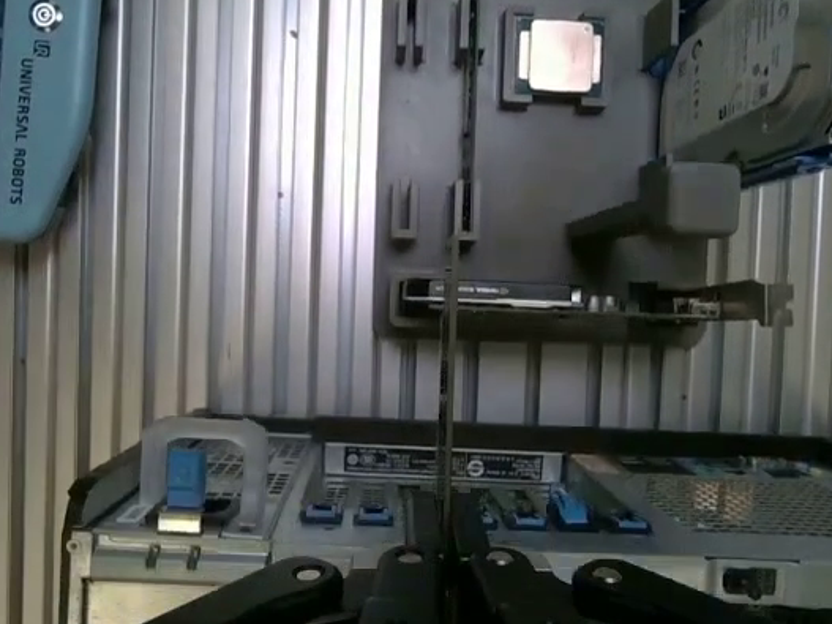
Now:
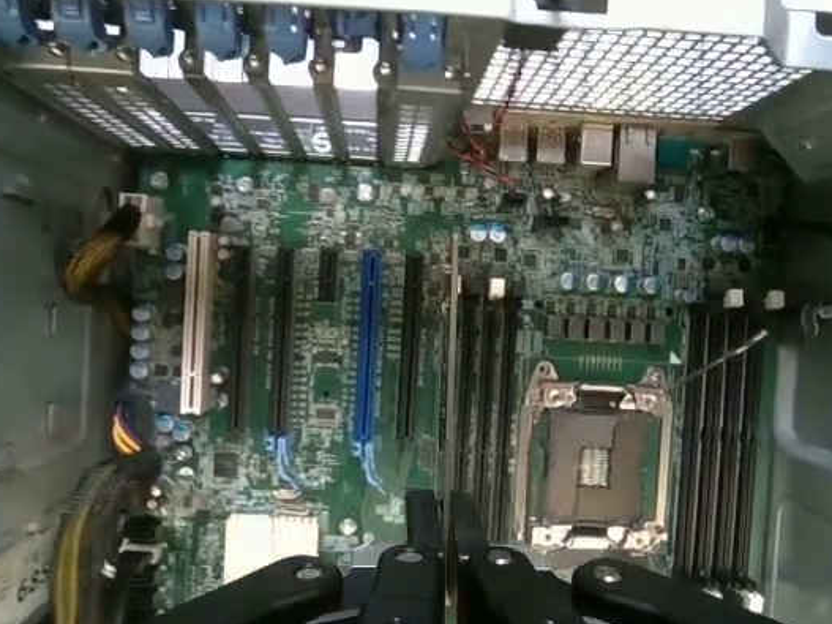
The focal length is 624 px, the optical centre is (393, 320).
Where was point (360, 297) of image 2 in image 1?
hidden
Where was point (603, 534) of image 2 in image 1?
out of view
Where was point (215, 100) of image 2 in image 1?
hidden
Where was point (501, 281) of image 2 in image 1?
hidden
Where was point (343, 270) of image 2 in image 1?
hidden
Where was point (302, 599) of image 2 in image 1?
on the gripper
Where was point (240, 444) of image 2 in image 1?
out of view
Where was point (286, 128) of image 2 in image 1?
hidden
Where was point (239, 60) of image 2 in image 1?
hidden
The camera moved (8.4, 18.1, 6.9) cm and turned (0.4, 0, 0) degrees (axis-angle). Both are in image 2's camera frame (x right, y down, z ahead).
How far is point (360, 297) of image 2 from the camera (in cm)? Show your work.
Match in image 1: hidden, so can't triangulate
Estimated depth ~ 29.8 cm
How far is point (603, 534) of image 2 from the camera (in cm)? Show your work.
Match in image 1: out of view, so can't triangulate
Estimated depth ~ 30.8 cm
